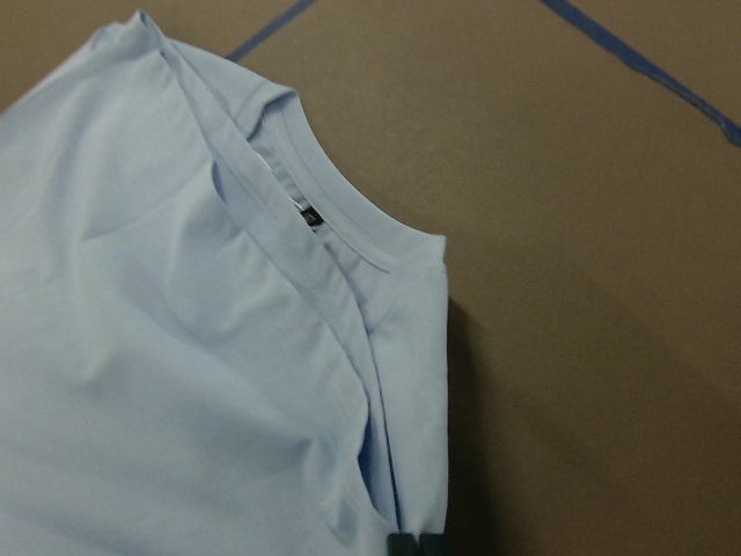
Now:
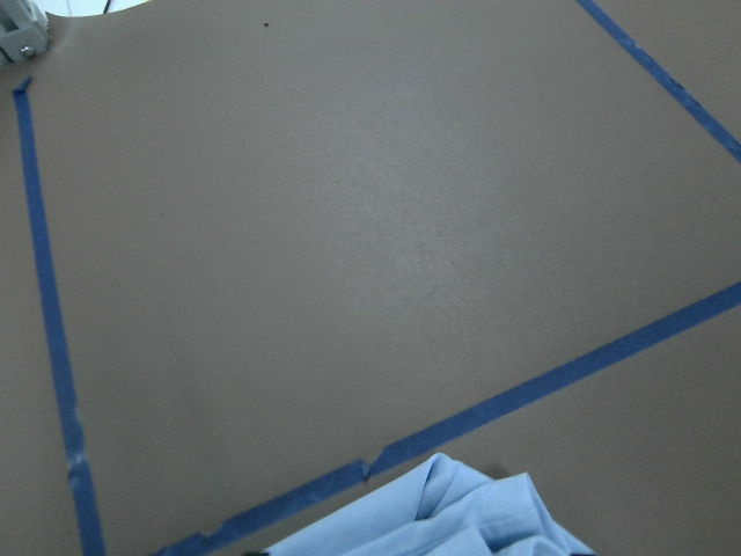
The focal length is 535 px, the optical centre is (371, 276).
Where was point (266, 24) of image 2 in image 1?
out of view
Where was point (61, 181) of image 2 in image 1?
out of view
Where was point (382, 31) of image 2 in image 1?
out of view
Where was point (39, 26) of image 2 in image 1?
out of view
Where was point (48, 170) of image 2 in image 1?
out of view
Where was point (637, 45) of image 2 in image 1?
out of view
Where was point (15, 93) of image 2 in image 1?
out of view
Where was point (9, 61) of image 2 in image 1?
out of view
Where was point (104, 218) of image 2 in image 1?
out of view
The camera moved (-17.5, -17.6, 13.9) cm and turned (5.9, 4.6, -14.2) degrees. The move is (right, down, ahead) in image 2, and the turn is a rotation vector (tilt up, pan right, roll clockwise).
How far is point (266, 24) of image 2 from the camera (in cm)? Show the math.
Match in image 1: out of view, so can't triangulate
Estimated depth ≈ 40.1 cm
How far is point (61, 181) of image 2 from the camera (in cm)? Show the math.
Match in image 1: out of view, so can't triangulate
Estimated depth ≈ 34.7 cm
